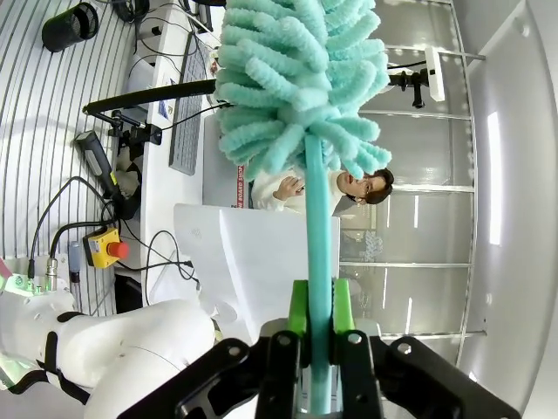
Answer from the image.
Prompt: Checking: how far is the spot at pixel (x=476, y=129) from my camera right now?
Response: Approximately 232.4 centimeters.

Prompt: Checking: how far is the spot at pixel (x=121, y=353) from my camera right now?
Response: Approximately 32.2 centimeters.

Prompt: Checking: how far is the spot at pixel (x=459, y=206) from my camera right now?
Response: Approximately 232.5 centimeters.

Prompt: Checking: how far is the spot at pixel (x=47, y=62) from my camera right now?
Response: Approximately 46.9 centimeters.

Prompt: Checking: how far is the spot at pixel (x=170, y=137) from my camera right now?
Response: Approximately 82.6 centimeters.

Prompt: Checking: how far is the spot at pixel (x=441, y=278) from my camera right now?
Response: Approximately 235.4 centimeters.

